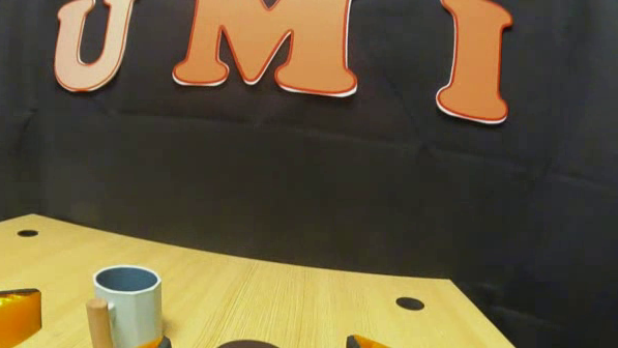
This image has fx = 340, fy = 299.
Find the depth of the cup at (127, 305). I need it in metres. 0.26 m.
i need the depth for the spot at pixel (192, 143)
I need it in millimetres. 644 mm.
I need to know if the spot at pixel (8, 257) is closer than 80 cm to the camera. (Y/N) Y.
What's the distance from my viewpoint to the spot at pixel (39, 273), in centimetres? 38 cm.
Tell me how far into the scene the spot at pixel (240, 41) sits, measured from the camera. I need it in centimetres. 59 cm.
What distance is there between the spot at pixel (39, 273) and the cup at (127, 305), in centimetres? 28 cm.
